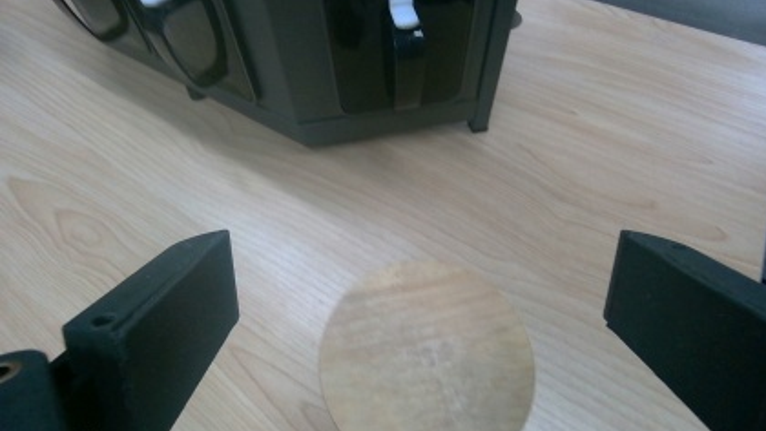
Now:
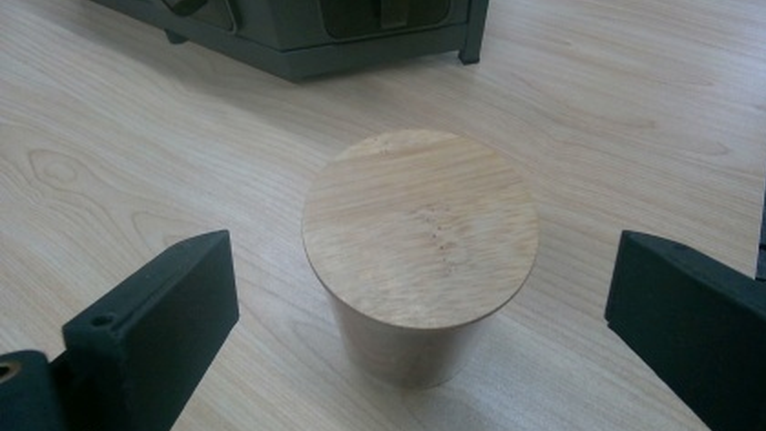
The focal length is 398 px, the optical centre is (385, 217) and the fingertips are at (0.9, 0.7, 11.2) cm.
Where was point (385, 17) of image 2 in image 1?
[399, 99]
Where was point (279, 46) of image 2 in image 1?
[296, 118]
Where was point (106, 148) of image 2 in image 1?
[129, 211]
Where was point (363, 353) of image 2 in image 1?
out of view
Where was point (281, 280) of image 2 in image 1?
[292, 359]
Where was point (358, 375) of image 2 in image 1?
out of view
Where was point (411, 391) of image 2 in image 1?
out of view
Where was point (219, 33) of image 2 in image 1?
[240, 102]
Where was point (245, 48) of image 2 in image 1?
[263, 115]
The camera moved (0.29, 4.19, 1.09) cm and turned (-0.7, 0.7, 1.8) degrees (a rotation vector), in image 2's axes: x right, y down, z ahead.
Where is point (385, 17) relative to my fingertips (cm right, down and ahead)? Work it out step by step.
Same point in image 1: (399, 99)
Lens distortion: small
Corrected for the turn = (399, 99) rotated by (0.7, -0.7, -1.8) degrees = (390, 93)
Shift in y = 93 − 17 = 76 px
Pixels from centre = 93 − 217 = -124 px
Depth = (focal length × move down − pixels from centre × move ahead) / shift = (398 × 4.19 − (-124) × 1.09) / 76 = (1667.62 − (-135.16)) / 76 = 1802.78 / 76 = 23.7 cm
Right of the camera = (x − centre x) × depth / focal length = (385 − 385) × 23.7 / 398 = 0.0 cm
Down from the camera = (y − centre y) × depth / focal length = (17 − 217) × 23.7 / 398 = -11.9 cm
Offset = (right, down, depth) − fingertips = (0.0, -11.9, 23.7) − (0.9, 0.7, 11.2) = (-0.9, -12.6, 12.5) cm
Is that point where the fingertips would close? no
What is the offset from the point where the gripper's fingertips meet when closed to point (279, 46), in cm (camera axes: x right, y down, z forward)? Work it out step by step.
Same point in image 1: (296, 118)
Lens distortion: small
Corrected for the turn = (296, 118) rotated by (0.7, -0.7, -1.8) degrees = (287, 115)
Shift in y = 115 − 46 = 69 px
Pixels from centre = 115 − 217 = -102 px
Depth = (focal length × move down − pixels from centre × move ahead) / shift = (398 × 4.19 − (-102) × 1.09) / 69 = (1667.62 − (-111.18)) / 69 = 1778.8 / 69 = 25.8 cm
Right of the camera = (x − centre x) × depth / focal length = (279 − 385) × 25.8 / 398 = -6.9 cm
Down from the camera = (y − centre y) × depth / focal length = (46 − 217) × 25.8 / 398 = -11.1 cm
Offset = (right, down, depth) − fingertips = (-6.9, -11.1, 25.8) − (0.9, 0.7, 11.2) = (-7.8, -11.8, 14.6) cm
Is that point where the fingertips would close? no
